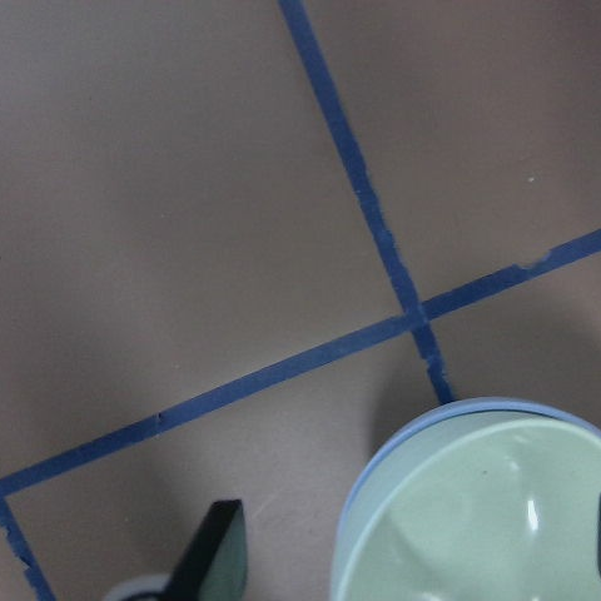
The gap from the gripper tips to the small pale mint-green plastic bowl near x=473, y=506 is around 5 inches.
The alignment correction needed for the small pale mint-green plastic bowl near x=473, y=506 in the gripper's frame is 1 inch right and 2 inches down.
